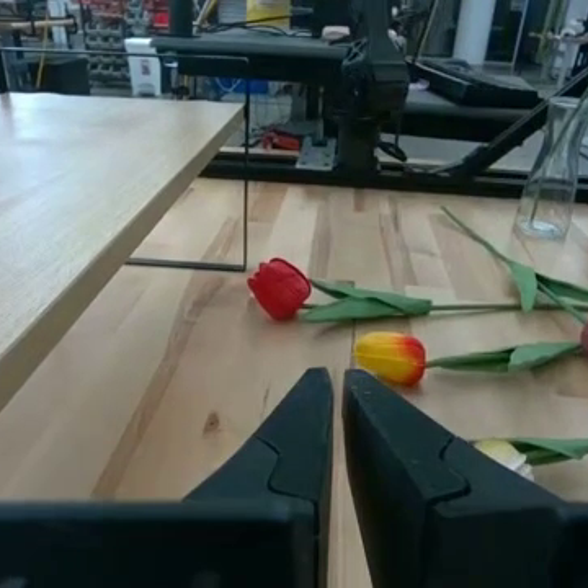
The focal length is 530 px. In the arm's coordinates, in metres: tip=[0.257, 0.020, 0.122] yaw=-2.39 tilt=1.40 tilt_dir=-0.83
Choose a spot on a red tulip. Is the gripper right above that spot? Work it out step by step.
Red tulip: pixel (278, 286)
Spot straight below the gripper: below the image
Offset right in the image ~ -0.014 m
Offset up in the image ~ 0.269 m
Image right, in the arm's axes = (cos(yaw), sin(yaw)) = (cos(-2.39), sin(-2.39)) = (-0.731, -0.683)
Image up, in the arm's axes = (-sin(yaw), cos(yaw)) = (0.683, -0.731)
Move = offset right * image right + offset up * image up = -0.014 * (-0.731, -0.683) + 0.269 * (0.683, -0.731) = (0.194, -0.187) m
Goal = tip + move = (0.257, 0.020) + (0.194, -0.187) = (0.451, -0.167) m
Length of the move = sqrt(0.194**2 + (-0.187)**2) = 0.269 m
Lined up (within 0.02 m)? 0.269 >= 0.02, so no
